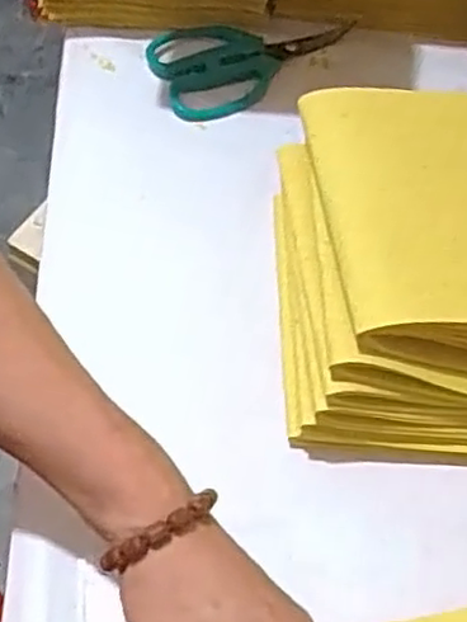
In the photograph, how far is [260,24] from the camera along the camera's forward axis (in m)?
0.626

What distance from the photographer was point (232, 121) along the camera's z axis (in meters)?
0.563

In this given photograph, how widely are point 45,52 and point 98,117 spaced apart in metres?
1.447

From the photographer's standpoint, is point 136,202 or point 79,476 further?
point 136,202

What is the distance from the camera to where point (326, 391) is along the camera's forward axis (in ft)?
1.304

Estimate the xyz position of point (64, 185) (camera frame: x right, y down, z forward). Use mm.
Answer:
(-121, -90, 598)

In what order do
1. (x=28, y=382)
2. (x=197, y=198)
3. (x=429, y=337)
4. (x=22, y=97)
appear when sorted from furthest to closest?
(x=22, y=97) > (x=197, y=198) > (x=429, y=337) > (x=28, y=382)

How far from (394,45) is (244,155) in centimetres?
17.3

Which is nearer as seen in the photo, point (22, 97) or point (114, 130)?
point (114, 130)

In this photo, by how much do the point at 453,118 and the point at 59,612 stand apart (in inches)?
12.56

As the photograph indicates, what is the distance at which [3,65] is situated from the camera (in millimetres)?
1910

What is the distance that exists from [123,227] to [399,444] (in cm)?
26.1

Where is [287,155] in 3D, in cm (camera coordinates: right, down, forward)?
(3.1, -8.9, 47.9)

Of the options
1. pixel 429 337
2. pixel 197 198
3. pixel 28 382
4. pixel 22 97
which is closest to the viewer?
pixel 28 382

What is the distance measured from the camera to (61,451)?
0.322 m

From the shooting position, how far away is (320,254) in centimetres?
43.4

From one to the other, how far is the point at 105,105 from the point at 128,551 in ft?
1.175

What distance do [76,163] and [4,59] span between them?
1.480 meters

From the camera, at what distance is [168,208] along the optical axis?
0.582 metres

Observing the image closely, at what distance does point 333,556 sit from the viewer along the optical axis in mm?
620

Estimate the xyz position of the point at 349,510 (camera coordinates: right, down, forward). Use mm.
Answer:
(81, 139, 609)

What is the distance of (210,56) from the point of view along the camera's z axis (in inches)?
23.16

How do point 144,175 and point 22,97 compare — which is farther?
point 22,97
